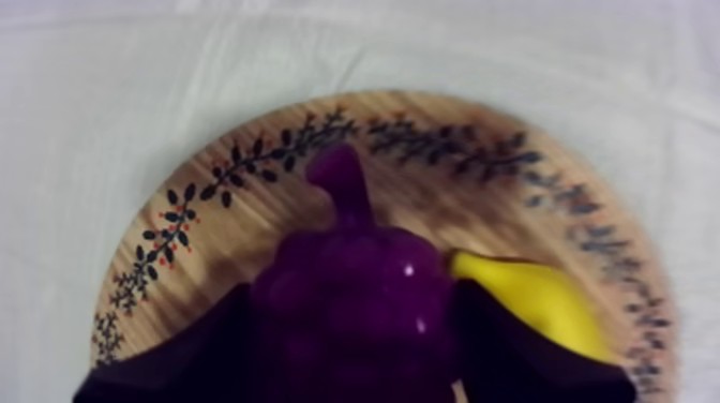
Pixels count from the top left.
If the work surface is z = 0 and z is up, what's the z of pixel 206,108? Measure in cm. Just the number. 0.0
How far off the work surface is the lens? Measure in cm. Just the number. 19.3
